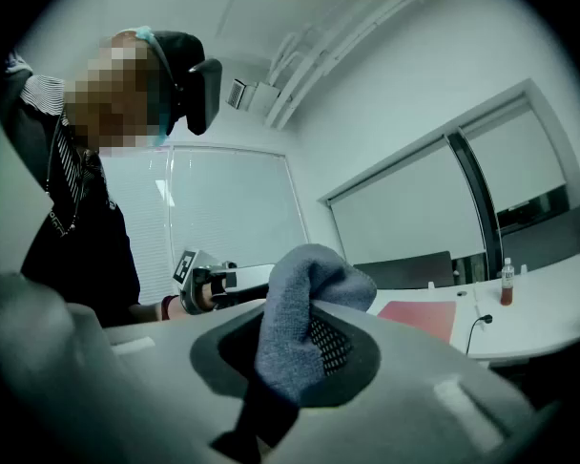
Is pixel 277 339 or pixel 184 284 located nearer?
pixel 277 339

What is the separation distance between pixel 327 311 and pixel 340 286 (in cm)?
3.2

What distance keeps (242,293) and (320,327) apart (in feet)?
0.35

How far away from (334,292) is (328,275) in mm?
16

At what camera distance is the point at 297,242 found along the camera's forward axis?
1349mm

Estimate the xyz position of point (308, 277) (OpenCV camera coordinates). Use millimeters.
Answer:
(12, 31, 94)

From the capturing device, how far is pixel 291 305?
0.265 ft

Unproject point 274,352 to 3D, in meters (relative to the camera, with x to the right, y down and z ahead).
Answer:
(-0.009, 0.068, 0.067)

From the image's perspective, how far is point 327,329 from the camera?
72 millimetres

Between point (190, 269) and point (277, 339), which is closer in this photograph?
point (277, 339)

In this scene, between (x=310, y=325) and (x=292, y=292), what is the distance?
2.8 cm

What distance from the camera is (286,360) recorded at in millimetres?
65

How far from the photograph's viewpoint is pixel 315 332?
0.08 m

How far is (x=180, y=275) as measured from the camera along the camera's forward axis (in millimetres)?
187

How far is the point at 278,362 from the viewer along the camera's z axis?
64 millimetres

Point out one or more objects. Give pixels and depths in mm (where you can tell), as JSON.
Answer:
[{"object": "grey-blue cloth", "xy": [307, 293], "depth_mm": 89}, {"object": "desk", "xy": [547, 321]}]

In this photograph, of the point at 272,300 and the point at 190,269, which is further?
the point at 190,269

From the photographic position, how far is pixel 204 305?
166mm
